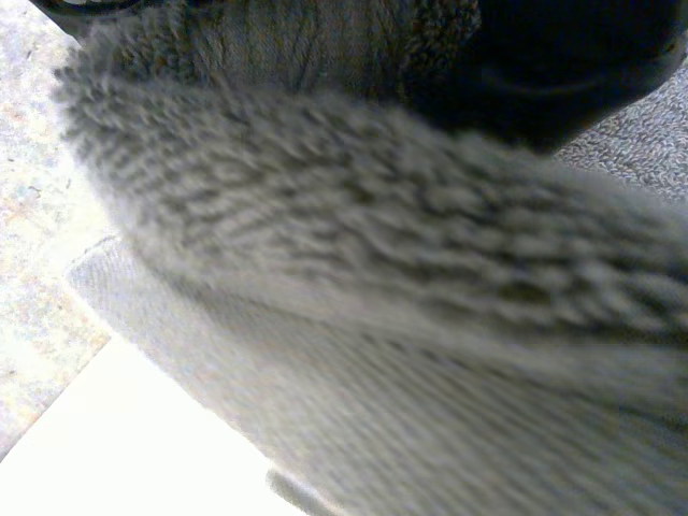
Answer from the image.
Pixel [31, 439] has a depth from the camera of 18 inches.
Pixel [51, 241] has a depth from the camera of 18 inches.
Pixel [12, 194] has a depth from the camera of 17 inches.
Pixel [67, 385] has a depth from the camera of 20 inches.
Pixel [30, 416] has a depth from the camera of 19 inches.
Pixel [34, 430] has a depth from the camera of 18 inches.
